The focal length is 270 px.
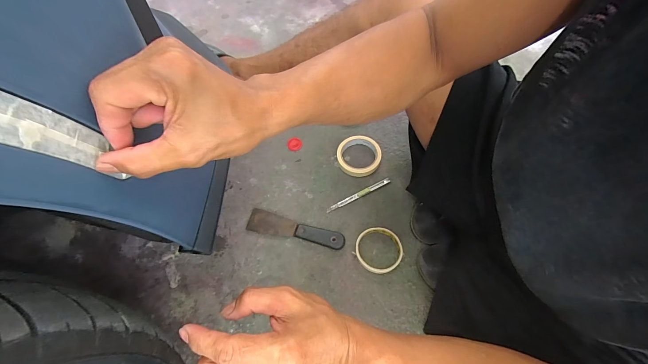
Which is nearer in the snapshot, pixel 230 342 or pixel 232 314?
pixel 230 342

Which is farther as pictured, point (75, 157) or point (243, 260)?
point (243, 260)

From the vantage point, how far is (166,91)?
17.0 centimetres

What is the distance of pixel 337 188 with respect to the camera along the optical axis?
58.9 cm

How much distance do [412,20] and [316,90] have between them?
0.130 metres

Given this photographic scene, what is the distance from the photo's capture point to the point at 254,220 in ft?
1.840

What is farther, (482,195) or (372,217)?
(372,217)

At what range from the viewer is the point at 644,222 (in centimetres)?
19.5

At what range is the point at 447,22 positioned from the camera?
10.21 inches

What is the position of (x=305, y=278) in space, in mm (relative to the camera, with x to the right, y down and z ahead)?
(-35, 180, 510)

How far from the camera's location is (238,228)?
0.560 m

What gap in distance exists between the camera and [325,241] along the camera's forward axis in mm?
524

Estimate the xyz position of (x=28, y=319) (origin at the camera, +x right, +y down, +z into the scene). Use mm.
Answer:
(-175, 81, 163)

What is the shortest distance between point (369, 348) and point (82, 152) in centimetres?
26.7

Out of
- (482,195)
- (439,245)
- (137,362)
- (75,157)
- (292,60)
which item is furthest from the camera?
(292,60)

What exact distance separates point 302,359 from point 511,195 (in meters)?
0.276

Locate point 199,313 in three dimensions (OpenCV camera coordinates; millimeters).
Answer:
(-225, 237, 495)

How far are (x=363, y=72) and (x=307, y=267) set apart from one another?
377mm

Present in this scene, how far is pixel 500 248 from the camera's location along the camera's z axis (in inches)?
14.59

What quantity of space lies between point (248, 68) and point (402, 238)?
48.5 cm

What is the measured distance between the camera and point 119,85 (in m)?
0.161

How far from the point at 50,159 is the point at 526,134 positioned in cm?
39.0

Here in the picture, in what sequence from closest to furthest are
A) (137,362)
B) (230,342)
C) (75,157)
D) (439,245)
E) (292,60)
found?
(75,157) → (230,342) → (137,362) → (439,245) → (292,60)
